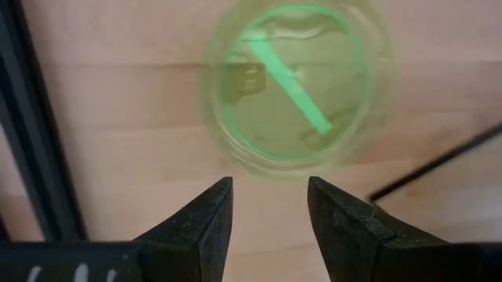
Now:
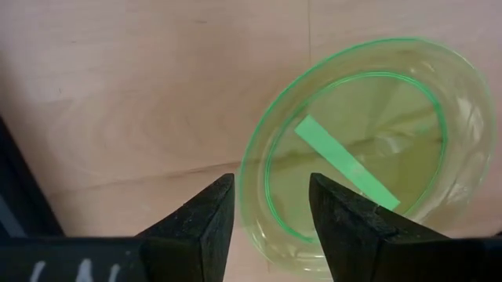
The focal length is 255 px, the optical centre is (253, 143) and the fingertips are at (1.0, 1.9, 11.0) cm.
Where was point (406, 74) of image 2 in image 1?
[336, 14]
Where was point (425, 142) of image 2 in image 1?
[351, 75]
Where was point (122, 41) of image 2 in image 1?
out of view
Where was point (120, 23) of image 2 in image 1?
out of view
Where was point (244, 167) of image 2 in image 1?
[204, 71]
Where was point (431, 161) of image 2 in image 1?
[356, 93]
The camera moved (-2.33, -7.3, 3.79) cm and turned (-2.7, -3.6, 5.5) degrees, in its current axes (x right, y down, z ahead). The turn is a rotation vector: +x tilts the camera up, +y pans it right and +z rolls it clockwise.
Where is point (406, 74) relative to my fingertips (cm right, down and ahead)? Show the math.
Match in image 1: (336, 14)
Lens distortion: small
Without the rotation = (336, 14) rotated by (2.7, 3.6, -5.5) degrees = (342, -13)
Parallax in y = -13 − 74 = -87 px
Pixels from centre = -13 − 143 = -156 px
Depth = (focal length × move down − pixels from centre × move ahead) ÷ parallax = (255 × (-7.3) − (-156) × 3.79) ÷ (-87) = (-1861.5 − (-591.24)) ÷ (-87) = -1270.26 ÷ (-87) = 14.6 cm
Right of the camera = (x − centre x) × depth ÷ focal length = (406 − 253) × 14.6 ÷ 255 = 8.8 cm
Down from the camera = (y − centre y) × depth ÷ focal length = (74 − 143) × 14.6 ÷ 255 = -4.0 cm
Offset = (right, down, depth) − fingertips = (8.8, -4.0, 14.6) − (1.0, 1.9, 11.0) = (7.8, -5.9, 3.6) cm
If I closed now, would that point be between the fingertips? no
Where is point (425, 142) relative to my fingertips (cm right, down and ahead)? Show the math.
Match in image 1: (351, 75)
Lens distortion: small
Without the rotation = (351, 75) rotated by (2.7, 3.6, -5.5) degrees = (364, 50)
Parallax in y = 50 − 142 = -92 px
Pixels from centre = 50 − 143 = -93 px
Depth = (focal length × move down − pixels from centre × move ahead) ÷ parallax = (255 × (-7.3) − (-93) × 3.79) ÷ (-92) = (-1861.5 − (-352.47)) ÷ (-92) = -1509.03 ÷ (-92) = 16.4 cm
Right of the camera ≈ 11.2 cm
Down from the camera ≈ 0.0 cm
Offset = (right, down, depth) − fingertips = (11.2, 0.0, 16.4) − (1.0, 1.9, 11.0) = (10.2, -1.9, 5.4) cm
If I closed now, would that point be between the fingertips? no
